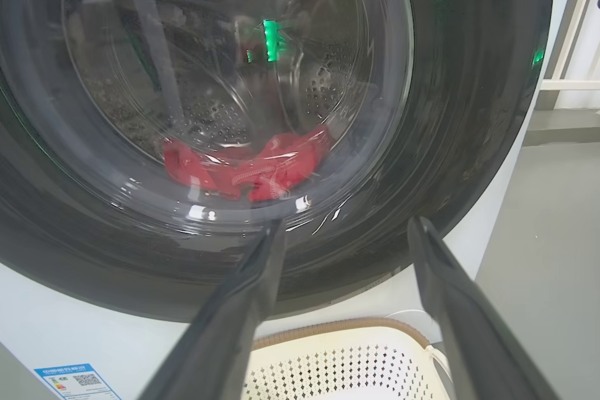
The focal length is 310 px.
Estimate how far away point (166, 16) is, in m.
0.271
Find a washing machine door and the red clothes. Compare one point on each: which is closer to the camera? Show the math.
Washing machine door: pixel (481, 112), depth: about 26.2 cm
Red clothes: pixel (244, 170), depth: about 36.1 cm
Comparison: 26.2 < 36.1
Closer to the camera: washing machine door
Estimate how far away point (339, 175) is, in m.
0.341
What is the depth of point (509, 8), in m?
0.219
